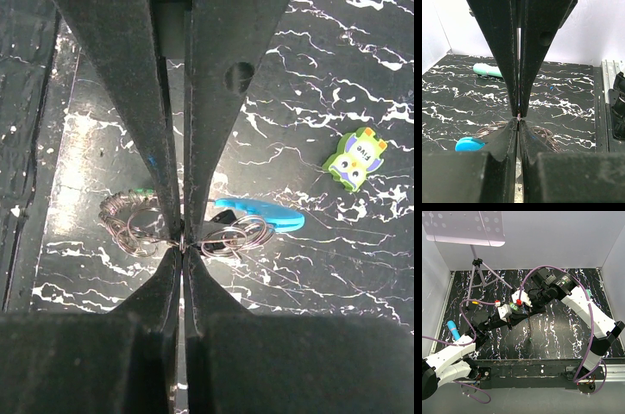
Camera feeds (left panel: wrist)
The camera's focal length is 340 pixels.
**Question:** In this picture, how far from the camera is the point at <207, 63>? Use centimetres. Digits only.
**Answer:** 8.6

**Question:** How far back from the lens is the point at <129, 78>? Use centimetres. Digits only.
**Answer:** 8.7

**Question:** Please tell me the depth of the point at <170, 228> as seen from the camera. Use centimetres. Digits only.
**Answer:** 14.3

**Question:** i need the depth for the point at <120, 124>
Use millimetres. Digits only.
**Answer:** 391

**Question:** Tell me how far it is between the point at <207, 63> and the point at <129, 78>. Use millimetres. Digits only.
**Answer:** 21

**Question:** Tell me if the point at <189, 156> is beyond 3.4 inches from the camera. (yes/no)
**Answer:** Yes

